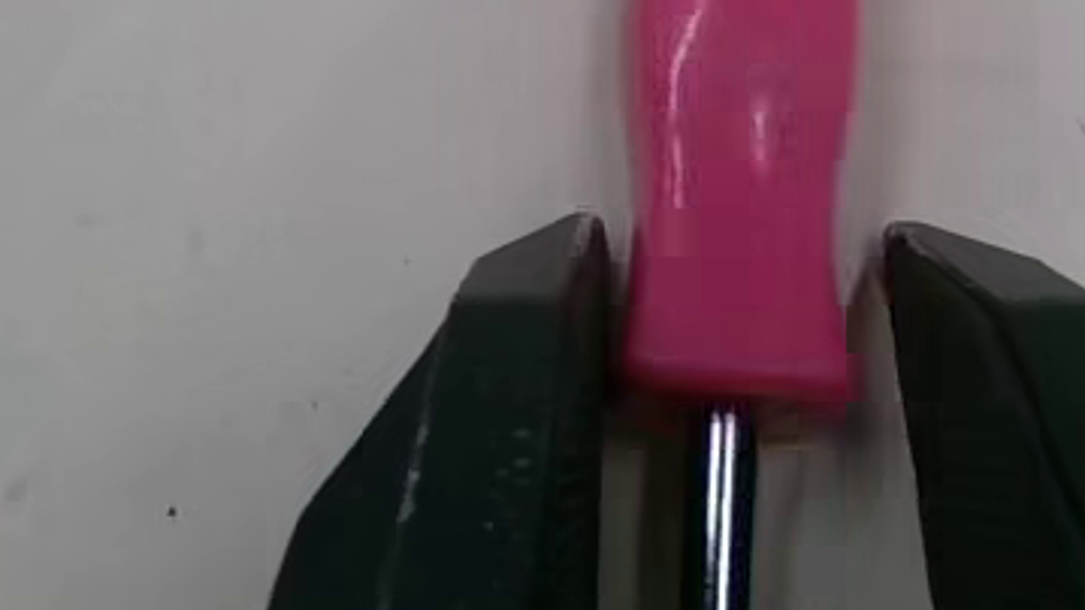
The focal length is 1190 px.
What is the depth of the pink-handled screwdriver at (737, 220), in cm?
9.1
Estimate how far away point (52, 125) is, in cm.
10.7
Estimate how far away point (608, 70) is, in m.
0.11
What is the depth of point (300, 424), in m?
0.10
